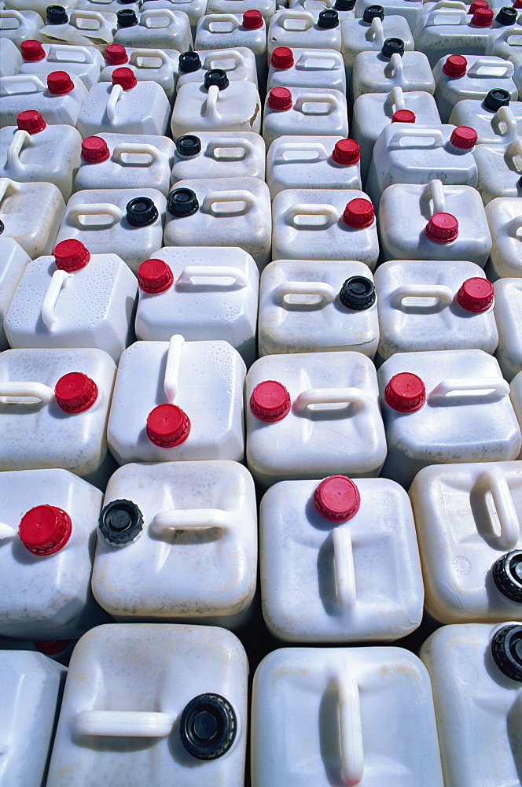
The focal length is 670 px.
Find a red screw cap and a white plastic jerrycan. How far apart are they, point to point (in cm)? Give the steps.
Red screw cap: at (45, 530), depth ≈ 89.4 cm
White plastic jerrycan: at (178, 543), depth ≈ 91.8 cm
Gap in the image plane ≈ 17.6 cm
Depth gap = 91.8 − 89.4 = 2.4 cm
Straight-line distance = √(gap in the image plane² + depth gap²) = √(17.6² + 2.4²) = 17.8 cm
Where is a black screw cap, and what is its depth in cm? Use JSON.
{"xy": [207, 726], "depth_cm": 79.9}
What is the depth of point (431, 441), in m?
1.023
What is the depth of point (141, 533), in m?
0.927
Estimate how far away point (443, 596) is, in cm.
90.9
